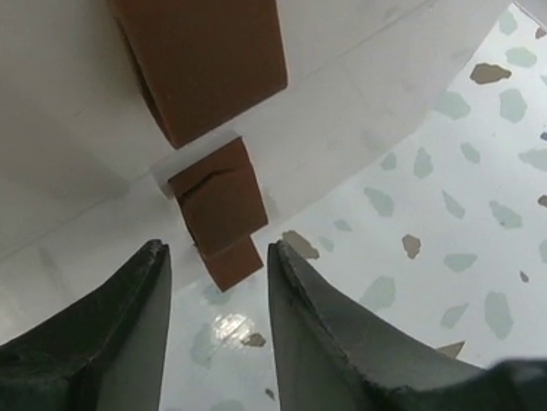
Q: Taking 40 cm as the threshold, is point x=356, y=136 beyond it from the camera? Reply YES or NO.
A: NO
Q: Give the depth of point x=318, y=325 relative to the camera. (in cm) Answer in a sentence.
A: Point x=318, y=325 is at a depth of 9.2 cm.
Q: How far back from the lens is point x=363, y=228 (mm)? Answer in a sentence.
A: The camera is separated from point x=363, y=228 by 276 mm.
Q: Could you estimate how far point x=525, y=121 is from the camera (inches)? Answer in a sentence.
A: Relative to the camera, point x=525, y=121 sits at a depth of 11.7 in.
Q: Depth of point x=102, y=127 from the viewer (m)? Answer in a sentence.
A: Along the camera's viewing axis, point x=102, y=127 is 0.089 m out.
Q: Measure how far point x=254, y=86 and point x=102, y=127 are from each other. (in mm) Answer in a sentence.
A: The direct distance between point x=254, y=86 and point x=102, y=127 works out to 25 mm.
